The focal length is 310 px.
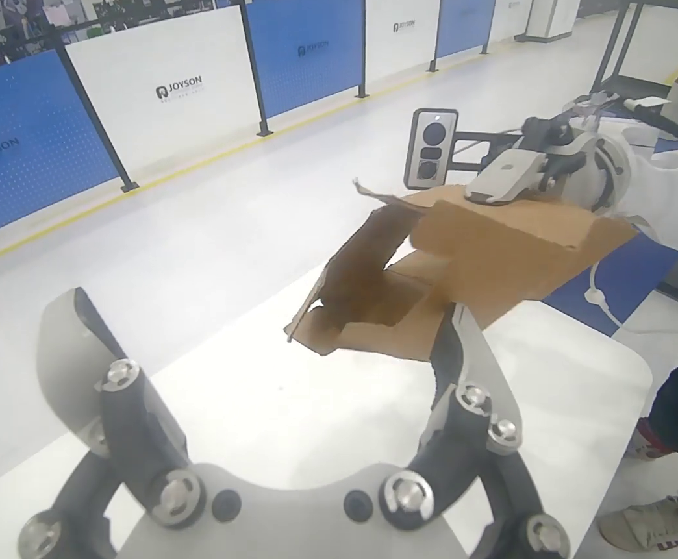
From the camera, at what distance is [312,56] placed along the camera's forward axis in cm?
314.1

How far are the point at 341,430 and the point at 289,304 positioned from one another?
0.275 meters

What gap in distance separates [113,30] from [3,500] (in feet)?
9.929

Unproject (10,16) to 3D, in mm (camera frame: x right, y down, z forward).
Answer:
(-3511, -2892, 2652)

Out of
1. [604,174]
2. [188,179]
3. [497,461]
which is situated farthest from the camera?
[188,179]

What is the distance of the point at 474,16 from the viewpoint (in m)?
4.187

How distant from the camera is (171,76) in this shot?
2.438 m

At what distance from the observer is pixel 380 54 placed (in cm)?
364.4

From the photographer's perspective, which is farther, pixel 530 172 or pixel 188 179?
pixel 188 179

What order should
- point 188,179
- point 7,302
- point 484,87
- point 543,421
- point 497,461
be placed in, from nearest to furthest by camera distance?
point 497,461
point 543,421
point 7,302
point 188,179
point 484,87

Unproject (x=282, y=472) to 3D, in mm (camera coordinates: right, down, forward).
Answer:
(-78, 272, 416)

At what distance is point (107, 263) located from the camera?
1.849 m

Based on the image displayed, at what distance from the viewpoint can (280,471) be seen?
0.417 m

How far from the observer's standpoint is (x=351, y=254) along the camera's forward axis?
16.4 centimetres

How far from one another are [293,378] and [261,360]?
0.071 m

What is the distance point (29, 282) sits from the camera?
1.758 meters

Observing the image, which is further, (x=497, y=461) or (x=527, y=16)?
(x=527, y=16)

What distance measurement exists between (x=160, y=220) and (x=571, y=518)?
2543 mm

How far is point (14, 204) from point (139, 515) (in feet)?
9.771

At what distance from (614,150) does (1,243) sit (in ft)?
11.330

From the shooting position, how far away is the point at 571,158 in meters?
0.202

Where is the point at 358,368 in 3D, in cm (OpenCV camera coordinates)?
(3.3, 15.2, 53.6)

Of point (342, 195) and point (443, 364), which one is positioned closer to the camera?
point (443, 364)
